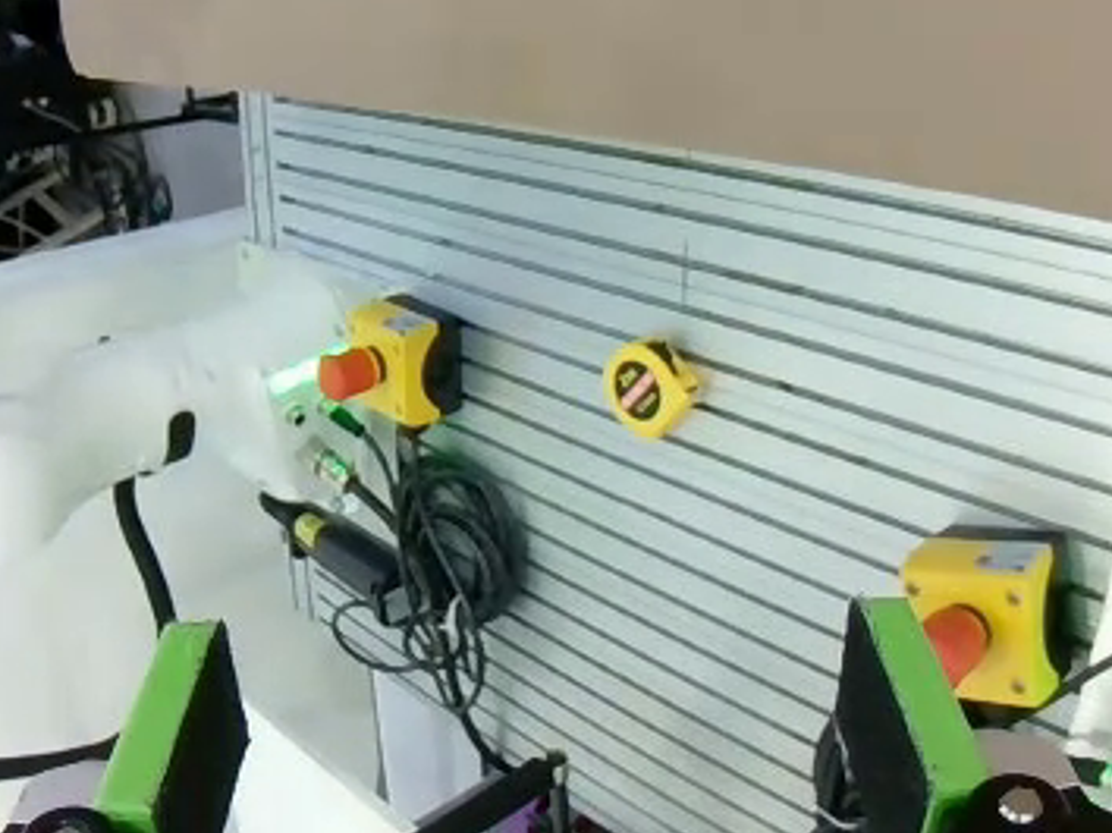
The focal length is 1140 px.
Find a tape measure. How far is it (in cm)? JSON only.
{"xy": [651, 388], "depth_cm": 70.7}
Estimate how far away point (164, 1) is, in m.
0.807
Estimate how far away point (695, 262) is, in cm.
68.3
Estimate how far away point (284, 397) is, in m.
0.912
